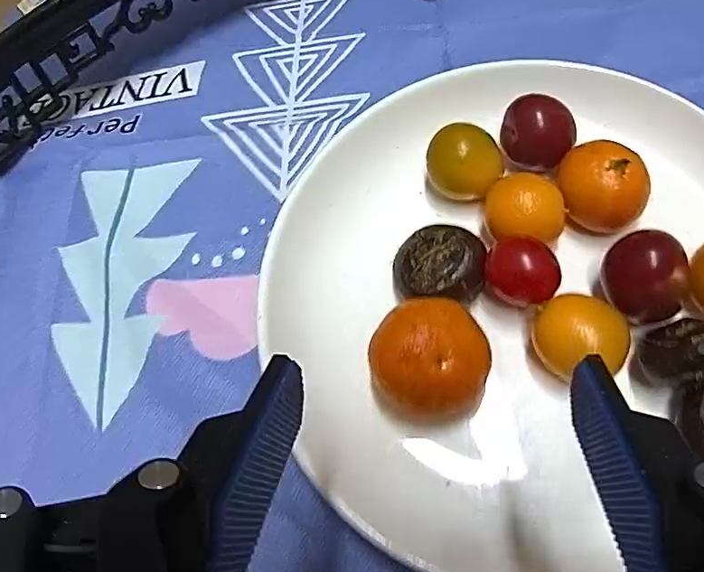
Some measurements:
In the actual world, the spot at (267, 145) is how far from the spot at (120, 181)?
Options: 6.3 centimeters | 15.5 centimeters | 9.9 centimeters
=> 9.9 centimeters
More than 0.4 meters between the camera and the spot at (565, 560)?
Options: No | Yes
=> No
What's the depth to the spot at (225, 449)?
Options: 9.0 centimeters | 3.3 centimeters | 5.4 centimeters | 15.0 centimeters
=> 9.0 centimeters
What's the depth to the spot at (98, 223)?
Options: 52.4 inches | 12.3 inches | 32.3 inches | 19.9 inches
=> 12.3 inches
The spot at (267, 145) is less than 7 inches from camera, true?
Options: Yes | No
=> No
